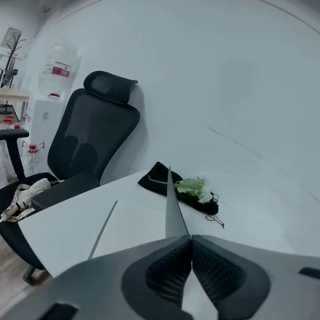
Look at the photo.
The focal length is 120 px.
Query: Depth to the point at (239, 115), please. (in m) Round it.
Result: 0.49 m
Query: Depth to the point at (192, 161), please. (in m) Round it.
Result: 0.60 m
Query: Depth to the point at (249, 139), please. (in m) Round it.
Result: 0.48 m
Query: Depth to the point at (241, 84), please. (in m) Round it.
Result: 0.48 m
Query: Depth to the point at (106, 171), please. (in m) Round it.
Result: 0.84 m
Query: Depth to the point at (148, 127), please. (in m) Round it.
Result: 0.69 m
